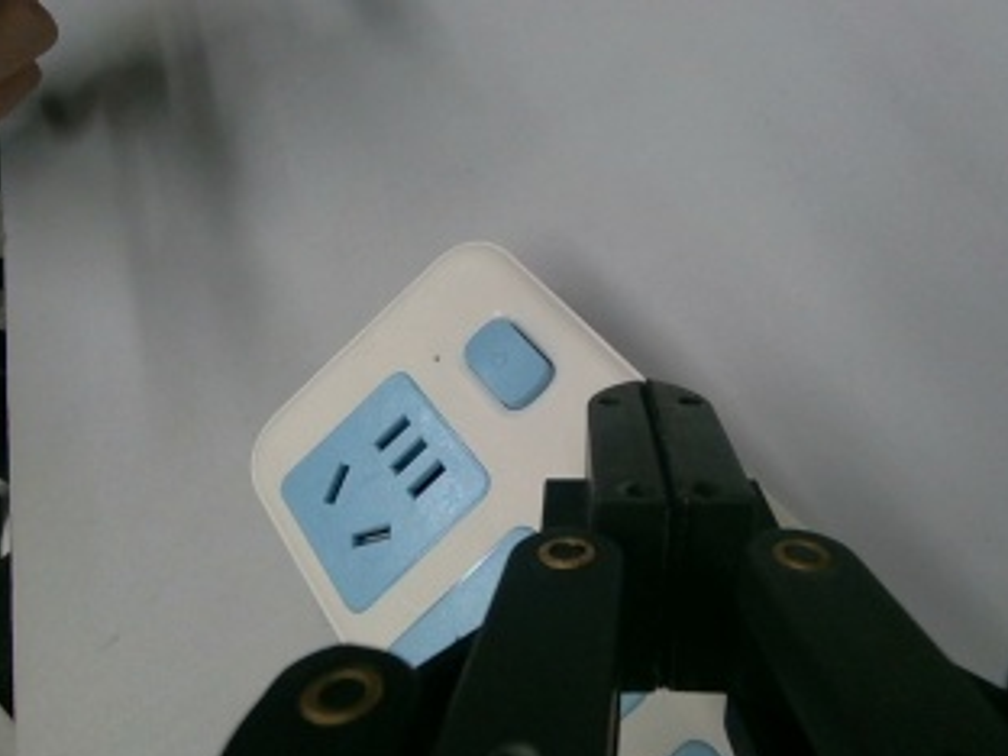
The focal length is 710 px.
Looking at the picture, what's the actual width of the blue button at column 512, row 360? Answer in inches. 0.4 inches
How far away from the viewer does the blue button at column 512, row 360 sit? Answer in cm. 12.9 centimetres
